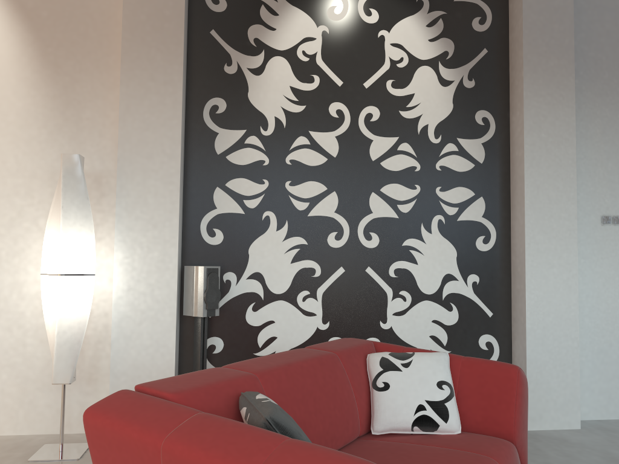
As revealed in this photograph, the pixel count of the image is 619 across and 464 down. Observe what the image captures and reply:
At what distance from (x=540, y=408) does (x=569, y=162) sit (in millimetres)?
1755

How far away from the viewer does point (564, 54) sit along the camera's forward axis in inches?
154

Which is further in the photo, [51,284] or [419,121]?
[419,121]

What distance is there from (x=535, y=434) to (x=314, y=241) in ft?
6.56

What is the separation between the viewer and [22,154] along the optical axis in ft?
11.8

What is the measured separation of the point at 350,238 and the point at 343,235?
0.18ft

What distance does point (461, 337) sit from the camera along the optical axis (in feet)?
12.8

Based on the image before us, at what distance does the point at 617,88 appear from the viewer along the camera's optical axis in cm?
418

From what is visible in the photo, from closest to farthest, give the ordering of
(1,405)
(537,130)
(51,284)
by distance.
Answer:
1. (51,284)
2. (1,405)
3. (537,130)

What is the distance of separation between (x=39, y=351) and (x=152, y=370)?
0.79m

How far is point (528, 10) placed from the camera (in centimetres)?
390

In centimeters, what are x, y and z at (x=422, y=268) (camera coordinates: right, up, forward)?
(82, -27, 389)

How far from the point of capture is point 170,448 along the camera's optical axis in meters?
1.38

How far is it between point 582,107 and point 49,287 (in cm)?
397

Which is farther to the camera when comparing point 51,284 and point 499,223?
point 499,223

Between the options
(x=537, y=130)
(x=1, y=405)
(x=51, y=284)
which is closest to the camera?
(x=51, y=284)

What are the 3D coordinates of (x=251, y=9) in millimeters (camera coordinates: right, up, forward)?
(-418, 1592, 3842)

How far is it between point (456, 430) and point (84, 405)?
245cm

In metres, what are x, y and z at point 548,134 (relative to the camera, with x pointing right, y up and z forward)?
(1.72, 0.70, 3.86)

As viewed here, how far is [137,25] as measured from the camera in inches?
139

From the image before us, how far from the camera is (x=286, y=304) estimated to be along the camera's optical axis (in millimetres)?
3753

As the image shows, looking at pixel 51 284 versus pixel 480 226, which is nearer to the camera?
pixel 51 284

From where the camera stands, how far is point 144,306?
11.3 ft
